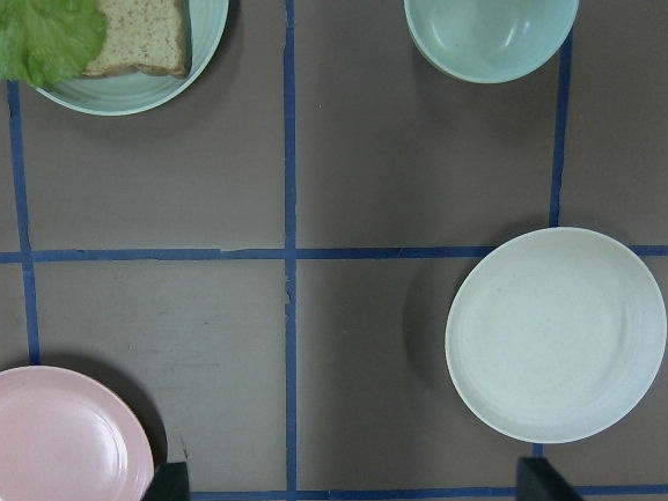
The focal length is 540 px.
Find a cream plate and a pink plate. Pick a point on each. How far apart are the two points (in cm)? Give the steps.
Cream plate: pixel (557, 334), depth ≈ 50.5 cm
Pink plate: pixel (44, 468), depth ≈ 52.3 cm
Difference across the image ≈ 50.9 cm
Depth difference = 52.3 − 50.5 = 1.8 cm
Total distance = √(difference across the image² + depth difference²) = √(50.9² + 1.8²) = 50.9 cm
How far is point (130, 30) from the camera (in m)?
0.441
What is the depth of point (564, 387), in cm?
51.2
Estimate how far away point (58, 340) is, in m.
0.507
